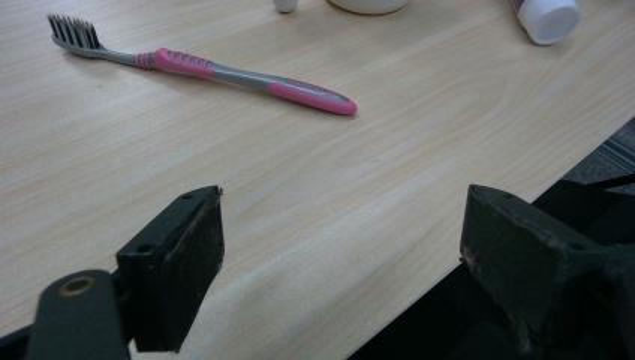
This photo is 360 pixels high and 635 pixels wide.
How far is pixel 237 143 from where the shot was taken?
15.9 centimetres

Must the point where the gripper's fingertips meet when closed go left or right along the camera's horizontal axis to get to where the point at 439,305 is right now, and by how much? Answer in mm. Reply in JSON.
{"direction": "right", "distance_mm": 36}

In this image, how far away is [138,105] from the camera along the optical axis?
6.71 inches

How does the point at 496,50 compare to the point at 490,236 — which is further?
the point at 496,50

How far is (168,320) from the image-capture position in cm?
6.6

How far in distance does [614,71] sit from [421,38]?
0.124 metres

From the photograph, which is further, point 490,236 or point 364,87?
point 364,87

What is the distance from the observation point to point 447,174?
154 mm

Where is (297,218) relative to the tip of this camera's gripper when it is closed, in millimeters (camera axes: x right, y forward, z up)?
(-18, 24, -9)

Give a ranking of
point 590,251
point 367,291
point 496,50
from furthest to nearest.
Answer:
point 496,50, point 367,291, point 590,251

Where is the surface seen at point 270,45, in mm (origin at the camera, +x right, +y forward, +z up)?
(-30, 206, 85)

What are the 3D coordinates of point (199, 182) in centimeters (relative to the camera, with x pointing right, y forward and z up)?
(-5.3, 14.6, -0.1)

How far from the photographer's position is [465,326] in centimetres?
11.7

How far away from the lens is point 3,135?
155mm

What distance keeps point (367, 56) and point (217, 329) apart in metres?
0.172

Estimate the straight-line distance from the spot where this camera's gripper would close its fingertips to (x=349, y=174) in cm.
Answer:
4.0

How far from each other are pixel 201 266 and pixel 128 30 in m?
0.197

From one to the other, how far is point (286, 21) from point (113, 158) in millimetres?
143

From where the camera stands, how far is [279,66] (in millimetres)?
194

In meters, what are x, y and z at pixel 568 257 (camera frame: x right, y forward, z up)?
(0.047, 0.060, -0.014)

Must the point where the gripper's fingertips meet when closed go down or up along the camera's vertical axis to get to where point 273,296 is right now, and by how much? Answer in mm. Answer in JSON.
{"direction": "down", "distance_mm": 35}

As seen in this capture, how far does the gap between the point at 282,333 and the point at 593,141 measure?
0.185 metres

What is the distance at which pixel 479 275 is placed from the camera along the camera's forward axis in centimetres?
8.7

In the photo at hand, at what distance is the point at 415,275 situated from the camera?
126mm

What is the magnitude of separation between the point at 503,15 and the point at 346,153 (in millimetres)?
185

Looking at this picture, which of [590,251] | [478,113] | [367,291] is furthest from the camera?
[478,113]

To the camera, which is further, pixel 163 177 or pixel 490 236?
pixel 163 177
